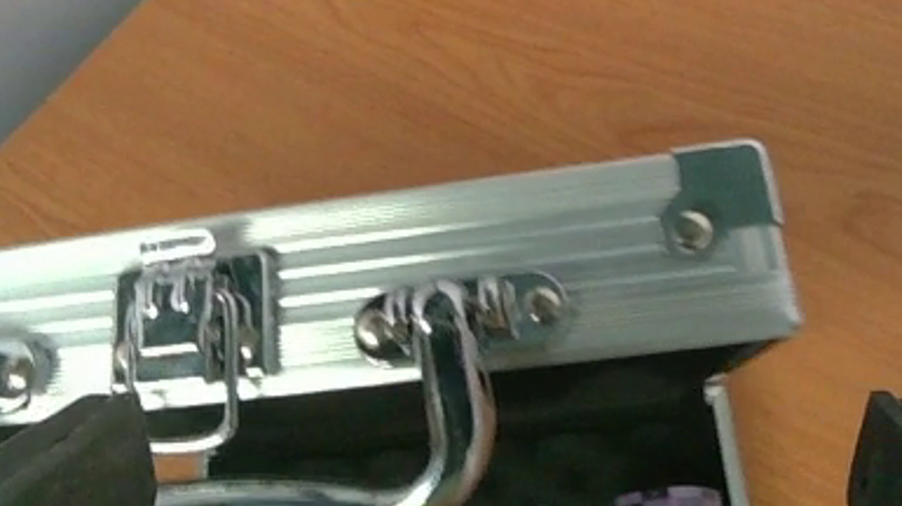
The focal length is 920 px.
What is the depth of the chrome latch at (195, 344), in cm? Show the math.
Real size ≈ 3.7 cm
Opposite edges: (195, 230), (195, 450)
Size in pixels = 450 - 230 = 220 px
Depth = focal length · real size / size in pixels = 920 · 3.7 / 220 = 15.5 cm
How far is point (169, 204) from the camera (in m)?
0.471
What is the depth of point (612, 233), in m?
0.147
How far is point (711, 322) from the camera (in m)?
0.141
